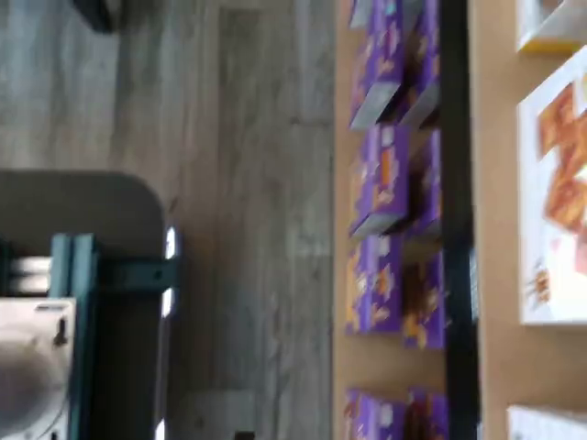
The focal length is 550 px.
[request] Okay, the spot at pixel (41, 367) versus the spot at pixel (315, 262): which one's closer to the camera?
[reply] the spot at pixel (41, 367)
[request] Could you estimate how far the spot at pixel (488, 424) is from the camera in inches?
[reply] 12.7 inches
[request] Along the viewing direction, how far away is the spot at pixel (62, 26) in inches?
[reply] 44.0 inches
